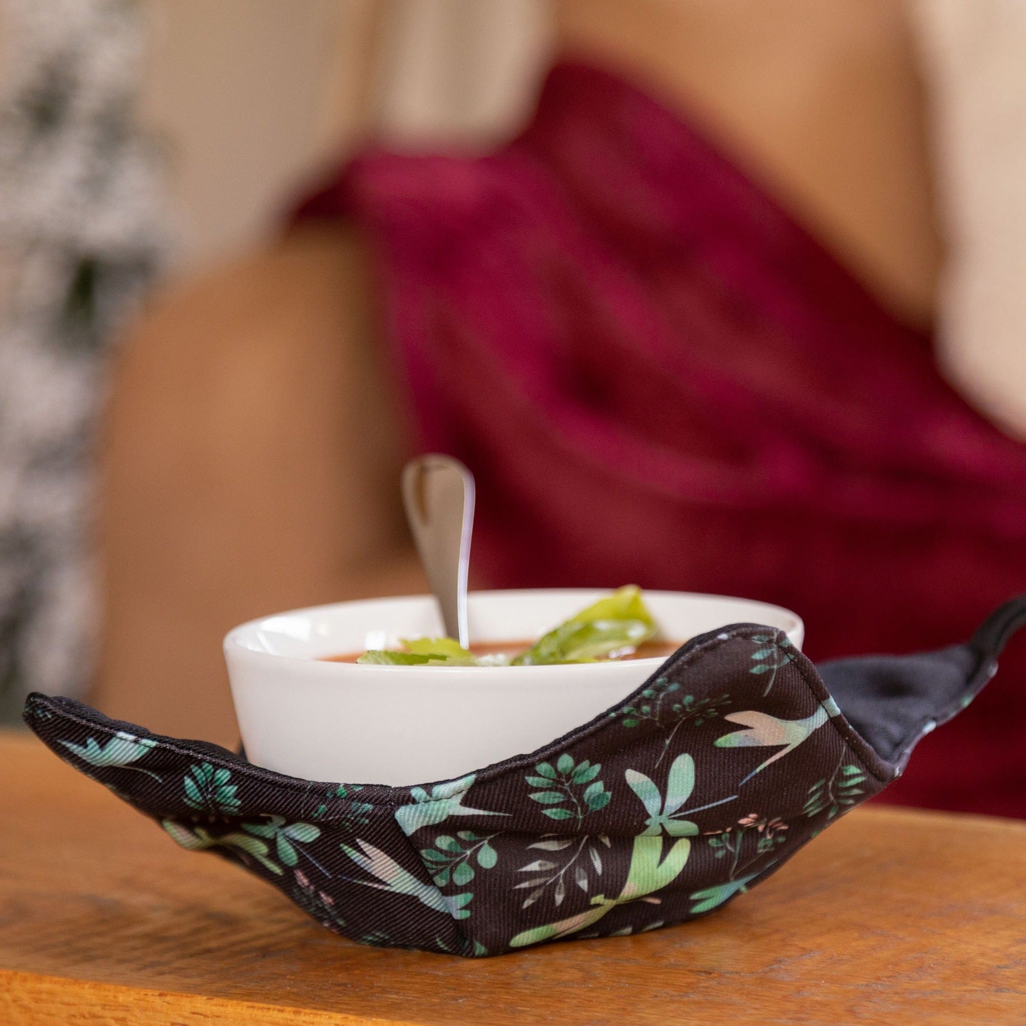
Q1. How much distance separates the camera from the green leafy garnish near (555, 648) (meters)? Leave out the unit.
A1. 0.474

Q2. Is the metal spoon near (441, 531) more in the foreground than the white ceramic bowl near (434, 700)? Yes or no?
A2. No.

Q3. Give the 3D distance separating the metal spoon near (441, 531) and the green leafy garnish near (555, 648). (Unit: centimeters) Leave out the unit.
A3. 7.6

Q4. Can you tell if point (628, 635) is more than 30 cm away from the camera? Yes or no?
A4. Yes.

